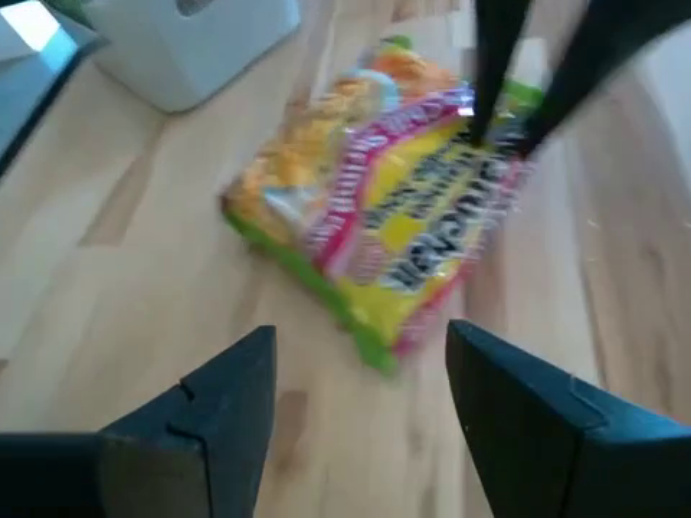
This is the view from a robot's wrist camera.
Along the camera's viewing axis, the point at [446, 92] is 21 cm out.
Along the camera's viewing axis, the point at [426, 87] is 22 cm out.
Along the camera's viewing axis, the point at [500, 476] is 8 cm out.
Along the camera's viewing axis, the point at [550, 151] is 22 cm out.
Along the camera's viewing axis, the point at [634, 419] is 6 cm out.
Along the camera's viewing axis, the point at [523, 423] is 7 cm out.
